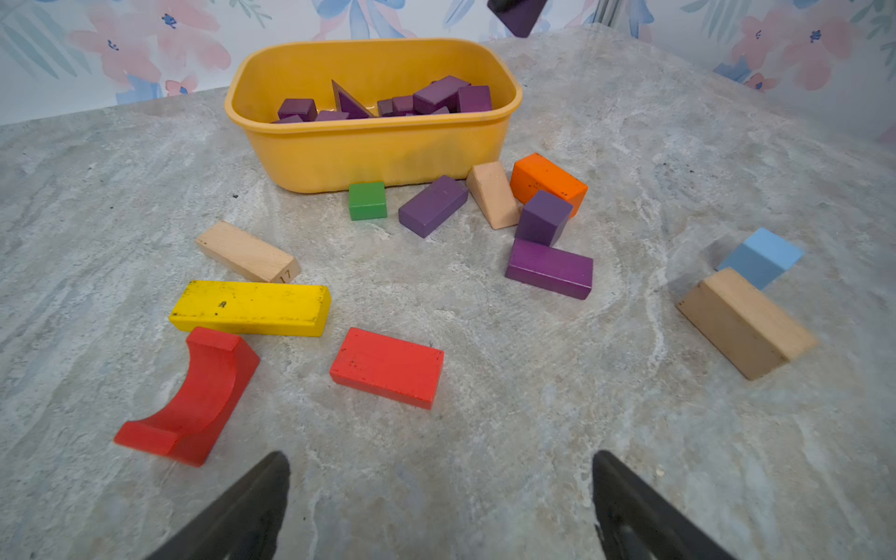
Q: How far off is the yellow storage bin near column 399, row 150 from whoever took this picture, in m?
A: 0.258 m
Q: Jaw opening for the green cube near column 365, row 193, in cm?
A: 3.0 cm
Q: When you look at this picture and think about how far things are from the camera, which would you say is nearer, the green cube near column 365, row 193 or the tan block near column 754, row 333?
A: The tan block
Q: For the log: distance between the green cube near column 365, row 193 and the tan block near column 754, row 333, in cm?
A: 28.2 cm
